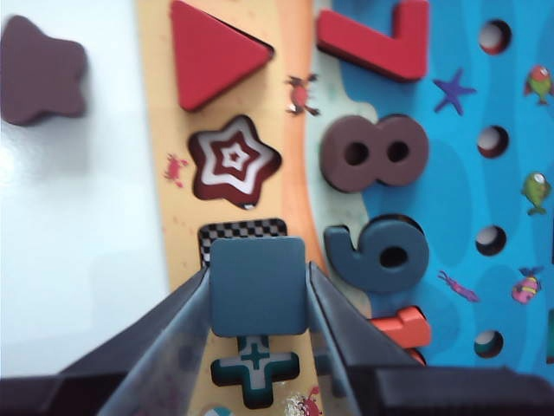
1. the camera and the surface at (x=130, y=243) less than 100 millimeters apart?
no
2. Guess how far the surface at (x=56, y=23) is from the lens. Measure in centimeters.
Estimated at 13.9 centimeters.
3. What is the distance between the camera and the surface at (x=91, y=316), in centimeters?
15.8 centimeters or so.
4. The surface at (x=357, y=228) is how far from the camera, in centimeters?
Roughly 15.6 centimeters from the viewpoint.
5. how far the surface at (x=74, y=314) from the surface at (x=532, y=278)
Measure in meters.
They're about 0.186 meters apart.
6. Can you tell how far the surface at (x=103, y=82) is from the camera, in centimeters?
Its depth is about 14.4 centimeters.
